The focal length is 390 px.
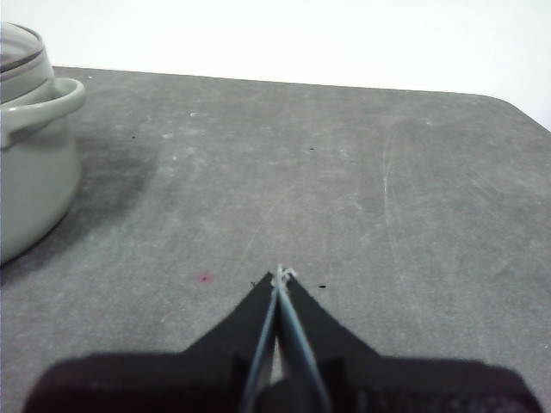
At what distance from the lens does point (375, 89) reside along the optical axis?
2.362 feet

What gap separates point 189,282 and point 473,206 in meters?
0.295

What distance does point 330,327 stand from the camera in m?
0.091

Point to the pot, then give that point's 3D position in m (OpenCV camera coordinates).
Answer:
(30,155), at (-0.168, -0.033, 0.260)

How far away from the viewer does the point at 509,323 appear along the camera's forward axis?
10.82 inches

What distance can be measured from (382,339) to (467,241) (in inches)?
5.87

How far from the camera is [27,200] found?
0.877 ft

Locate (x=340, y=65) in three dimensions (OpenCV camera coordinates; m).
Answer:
(0.104, -0.250, 0.696)

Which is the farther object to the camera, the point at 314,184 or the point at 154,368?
the point at 314,184

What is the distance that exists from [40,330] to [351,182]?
1.020 ft

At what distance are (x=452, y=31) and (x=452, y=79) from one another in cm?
8.2

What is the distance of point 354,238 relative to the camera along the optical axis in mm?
345

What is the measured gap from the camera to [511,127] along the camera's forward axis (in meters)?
0.596

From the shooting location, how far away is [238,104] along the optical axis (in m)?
0.611

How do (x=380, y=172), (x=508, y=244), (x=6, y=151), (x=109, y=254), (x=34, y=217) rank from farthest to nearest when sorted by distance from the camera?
1. (x=380, y=172)
2. (x=508, y=244)
3. (x=109, y=254)
4. (x=34, y=217)
5. (x=6, y=151)

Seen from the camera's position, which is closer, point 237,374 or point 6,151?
point 237,374

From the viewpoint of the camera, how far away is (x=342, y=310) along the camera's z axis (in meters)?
0.276

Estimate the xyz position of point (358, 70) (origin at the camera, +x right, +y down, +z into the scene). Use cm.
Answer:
(13.7, -24.2, 69.9)
